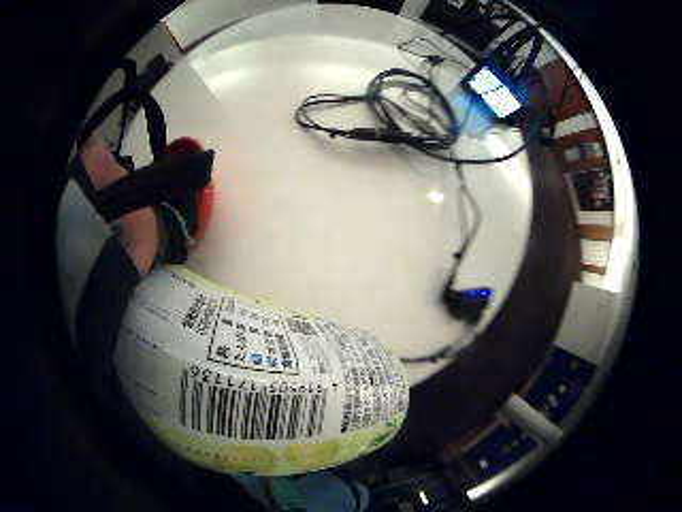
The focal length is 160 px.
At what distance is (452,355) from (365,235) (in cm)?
27.7

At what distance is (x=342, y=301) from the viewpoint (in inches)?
7.46

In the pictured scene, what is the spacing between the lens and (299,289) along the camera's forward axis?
181 mm

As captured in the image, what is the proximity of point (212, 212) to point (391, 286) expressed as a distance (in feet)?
0.80

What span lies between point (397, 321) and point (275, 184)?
0.23 meters

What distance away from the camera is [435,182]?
197 mm

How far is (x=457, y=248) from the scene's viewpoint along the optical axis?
20.7cm

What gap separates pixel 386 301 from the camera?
198 millimetres

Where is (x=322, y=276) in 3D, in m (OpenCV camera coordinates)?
(-0.027, 0.035, 0.185)

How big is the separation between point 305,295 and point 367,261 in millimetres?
84

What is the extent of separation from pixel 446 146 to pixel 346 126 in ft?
0.47

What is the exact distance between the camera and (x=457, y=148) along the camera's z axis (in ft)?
0.64

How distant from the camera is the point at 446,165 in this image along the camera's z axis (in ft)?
0.65

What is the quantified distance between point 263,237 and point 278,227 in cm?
2.2

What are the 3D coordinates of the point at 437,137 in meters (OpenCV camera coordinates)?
(0.124, -0.148, 0.171)

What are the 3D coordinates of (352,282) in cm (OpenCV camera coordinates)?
(0.8, 4.3, 19.0)

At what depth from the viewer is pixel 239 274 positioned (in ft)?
0.56

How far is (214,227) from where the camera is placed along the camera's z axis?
160 mm
